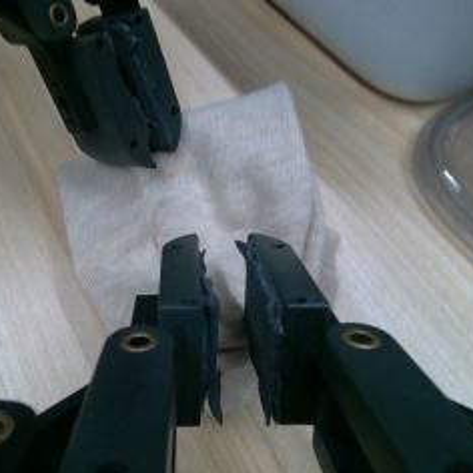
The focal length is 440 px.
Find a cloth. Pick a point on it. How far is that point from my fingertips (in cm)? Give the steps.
Where the fingertips would meet: at (220, 265), depth ≈ 11.2 cm
Cloth: at (211, 205), depth ≈ 13.6 cm
Forward = object depth − fingertip depth = 13.6 − 11.2 = 2.4 cm
Right of the fingertips ≈ -0.1 cm
Down from the fingertips ≈ -1.7 cm
Straight-line distance = √(forward² + right² + down²) = √(2.4² + (-0.1)² + (-1.7)²) = 2.9 cm
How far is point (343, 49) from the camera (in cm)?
18.1
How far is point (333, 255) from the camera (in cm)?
15.1
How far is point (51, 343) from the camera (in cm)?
14.1
